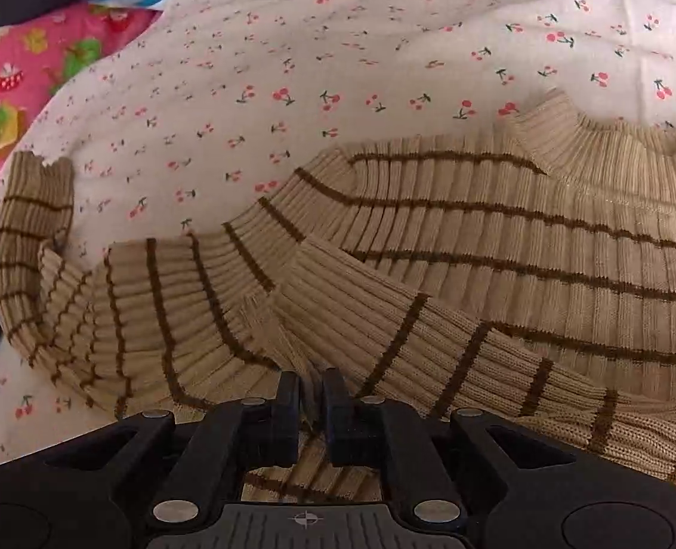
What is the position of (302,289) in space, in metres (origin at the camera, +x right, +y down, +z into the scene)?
(-0.016, 0.006, 0.194)

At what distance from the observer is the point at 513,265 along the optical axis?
0.583 feet

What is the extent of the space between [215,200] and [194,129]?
83mm

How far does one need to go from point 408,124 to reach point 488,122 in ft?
0.16

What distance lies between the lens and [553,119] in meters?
0.21

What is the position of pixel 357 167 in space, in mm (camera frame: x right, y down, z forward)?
(11, -56, 229)

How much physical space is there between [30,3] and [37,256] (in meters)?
0.48

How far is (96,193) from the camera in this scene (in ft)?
1.00

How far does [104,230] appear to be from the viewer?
0.895ft

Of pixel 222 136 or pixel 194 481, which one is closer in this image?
pixel 194 481

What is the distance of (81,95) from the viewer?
16.71 inches

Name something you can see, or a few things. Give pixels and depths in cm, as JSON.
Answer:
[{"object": "cherry-print sheet", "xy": [307, 40], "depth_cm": 33.7}]

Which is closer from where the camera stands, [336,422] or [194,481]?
[194,481]

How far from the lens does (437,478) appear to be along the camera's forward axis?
6.6cm

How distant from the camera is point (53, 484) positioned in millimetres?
54

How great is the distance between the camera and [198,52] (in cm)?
39.1

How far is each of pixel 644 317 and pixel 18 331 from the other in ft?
1.09

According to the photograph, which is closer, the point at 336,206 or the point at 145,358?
the point at 145,358
